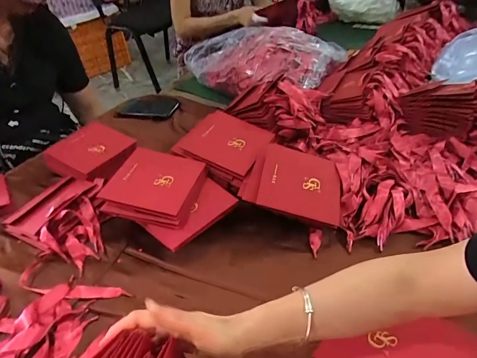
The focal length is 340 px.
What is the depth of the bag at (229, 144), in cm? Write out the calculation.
Edges: (173, 150), (273, 134)
Real size ≈ 19.9 cm
Size in pixels = sqrt((273 - 173)^2 + (150 - 134)^2) = 101 px
Distance = focal length * real size / size in pixels = 340 * 19.9 / 101 = 67.0 cm
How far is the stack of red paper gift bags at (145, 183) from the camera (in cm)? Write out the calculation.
Edges: (109, 179), (196, 200)
Real size ≈ 15.5 cm
Size in pixels = sqrt((196 - 109)^2 + (200 - 179)^2) = 89 px
Distance = focal length * real size / size in pixels = 340 * 15.5 / 89 = 59.2 cm
